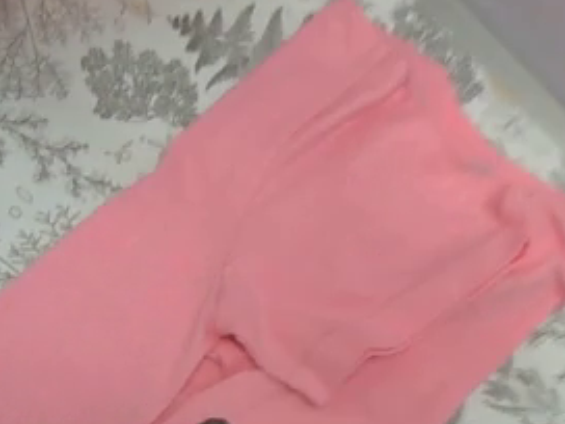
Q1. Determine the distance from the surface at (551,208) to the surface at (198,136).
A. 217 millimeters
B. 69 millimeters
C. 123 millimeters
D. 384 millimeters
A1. A.

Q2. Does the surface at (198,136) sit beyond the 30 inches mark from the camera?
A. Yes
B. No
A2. B.

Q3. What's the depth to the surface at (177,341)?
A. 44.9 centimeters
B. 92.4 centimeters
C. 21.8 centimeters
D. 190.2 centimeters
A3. A.

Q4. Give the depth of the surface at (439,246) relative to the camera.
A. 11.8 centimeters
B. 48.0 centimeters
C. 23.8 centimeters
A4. B.

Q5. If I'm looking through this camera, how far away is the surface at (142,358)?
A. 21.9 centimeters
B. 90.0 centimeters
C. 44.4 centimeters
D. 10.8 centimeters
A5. C.

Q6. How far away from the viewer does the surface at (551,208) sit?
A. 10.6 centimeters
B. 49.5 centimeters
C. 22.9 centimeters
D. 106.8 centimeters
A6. B.

